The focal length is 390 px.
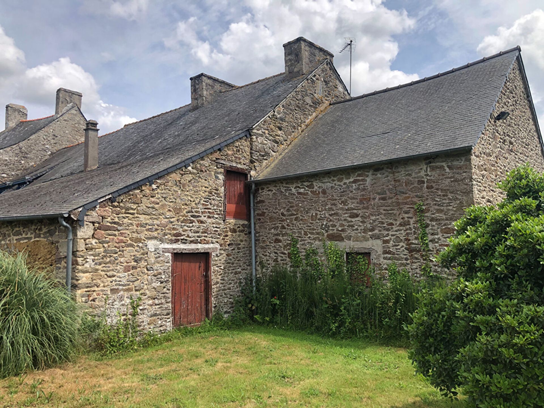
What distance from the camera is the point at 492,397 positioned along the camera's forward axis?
133 inches

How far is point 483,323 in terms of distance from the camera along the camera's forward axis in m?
3.63

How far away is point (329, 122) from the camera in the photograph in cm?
1259

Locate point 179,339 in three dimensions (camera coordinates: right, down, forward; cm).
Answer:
(-199, 292, 834)

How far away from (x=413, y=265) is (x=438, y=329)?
13.8 feet

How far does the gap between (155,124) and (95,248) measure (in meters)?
10.5

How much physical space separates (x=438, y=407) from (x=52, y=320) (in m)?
5.80

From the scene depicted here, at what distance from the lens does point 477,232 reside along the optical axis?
4285 millimetres

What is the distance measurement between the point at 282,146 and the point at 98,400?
28.2 ft

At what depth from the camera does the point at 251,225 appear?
10.9m

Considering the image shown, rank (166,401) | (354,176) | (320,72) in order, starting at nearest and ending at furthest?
(166,401), (354,176), (320,72)

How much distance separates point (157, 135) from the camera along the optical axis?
48.1 ft

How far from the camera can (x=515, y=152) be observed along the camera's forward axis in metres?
9.99

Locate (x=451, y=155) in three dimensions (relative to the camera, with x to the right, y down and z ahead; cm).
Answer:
(366, -98, 794)

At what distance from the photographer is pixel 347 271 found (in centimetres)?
910

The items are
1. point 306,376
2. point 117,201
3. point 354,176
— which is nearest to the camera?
point 306,376

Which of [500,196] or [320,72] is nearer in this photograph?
[500,196]

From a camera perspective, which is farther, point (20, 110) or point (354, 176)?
point (20, 110)

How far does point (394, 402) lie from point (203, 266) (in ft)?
18.9

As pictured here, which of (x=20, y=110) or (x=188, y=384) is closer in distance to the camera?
(x=188, y=384)

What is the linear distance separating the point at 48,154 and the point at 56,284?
15424 mm

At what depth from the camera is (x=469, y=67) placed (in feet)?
36.9

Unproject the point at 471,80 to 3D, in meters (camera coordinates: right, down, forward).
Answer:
(5.39, -3.33, 10.50)
